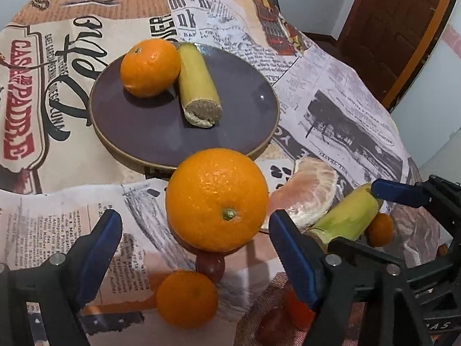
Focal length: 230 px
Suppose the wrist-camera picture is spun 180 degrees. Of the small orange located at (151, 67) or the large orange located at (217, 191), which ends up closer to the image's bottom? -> the small orange
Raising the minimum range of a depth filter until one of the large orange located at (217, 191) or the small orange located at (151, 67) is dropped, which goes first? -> the large orange
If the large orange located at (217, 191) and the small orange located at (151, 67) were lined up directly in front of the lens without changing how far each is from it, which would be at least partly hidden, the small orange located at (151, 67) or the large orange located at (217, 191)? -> the small orange
